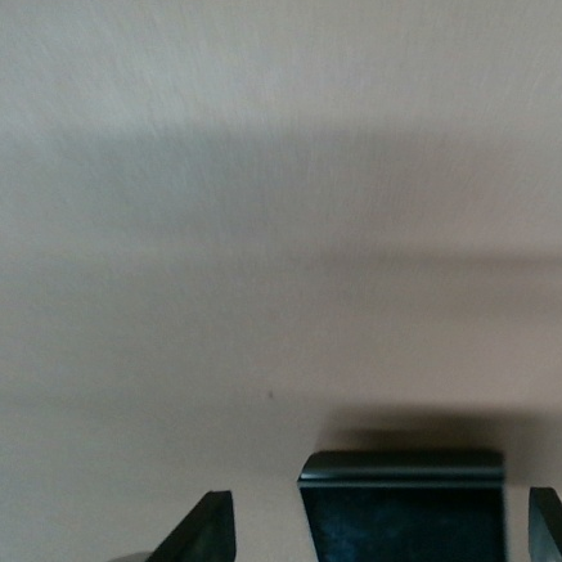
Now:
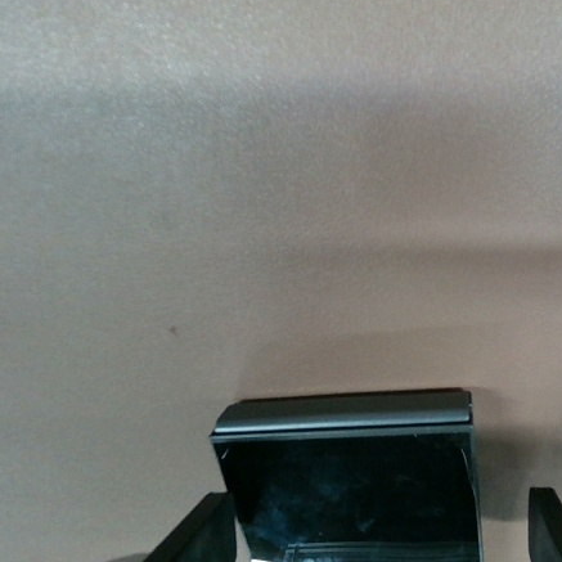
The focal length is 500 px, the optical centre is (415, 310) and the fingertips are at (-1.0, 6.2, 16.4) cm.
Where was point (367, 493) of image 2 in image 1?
[418, 531]
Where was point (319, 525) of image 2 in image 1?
[379, 556]
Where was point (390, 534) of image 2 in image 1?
out of view
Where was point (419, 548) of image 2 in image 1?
out of view
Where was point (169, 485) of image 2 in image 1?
[257, 513]
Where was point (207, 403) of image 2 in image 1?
[294, 452]
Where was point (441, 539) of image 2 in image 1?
out of view
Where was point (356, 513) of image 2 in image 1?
[409, 547]
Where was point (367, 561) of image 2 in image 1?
out of view
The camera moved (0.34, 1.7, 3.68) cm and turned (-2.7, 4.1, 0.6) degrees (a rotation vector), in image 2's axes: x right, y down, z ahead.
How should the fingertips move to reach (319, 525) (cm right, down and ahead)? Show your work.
Same point in image 1: (379, 556)
Lens distortion: small
Corrected for the turn = (379, 556) rotated by (2.7, -4.1, -0.6) degrees = (346, 530)
Parallax in x = 346 − 319 = 27 px
Pixels from centre = 346 − 415 = -69 px
Depth = (focal length × move right − pixels from centre × move ahead) / parallax = (500 × 0.34 − (-69) × 3.68) / 27 = (170 − (-253.92)) / 27 = 423.92 / 27 = 15.7 cm
Right of the camera = (x − centre x) × depth / focal length = (319 − 415) × 15.7 / 500 = -3.0 cm
Down from the camera = (y − centre y) × depth / focal length = (525 − 310) × 15.7 / 500 = 6.8 cm
From the fingertips = (right, down, depth) − fingertips = (-3.0, 6.8, 15.7) − (-1.0, 6.2, 16.4) = (-2.0, 0.6, -0.7) cm
If I closed now, would that point be between the fingertips? maybe
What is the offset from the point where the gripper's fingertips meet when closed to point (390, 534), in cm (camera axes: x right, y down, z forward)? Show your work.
Same point in image 1: out of view, so can't triangulate
Estimated depth ≈ 14.6 cm
Right of the camera = (x − centre x) × depth / focal length = (390 − 415) × 14.6 / 500 = -0.7 cm
Down from the camera = (y − centre y) × depth / focal length = (534 − 310) × 14.6 / 500 = 6.5 cm
From the fingertips = (right, down, depth) − fingertips = (-0.7, 6.5, 14.6) − (-1.0, 6.2, 16.4) = (0.3, 0.3, -1.8) cm
If I closed now, would that point be between the fingertips? yes
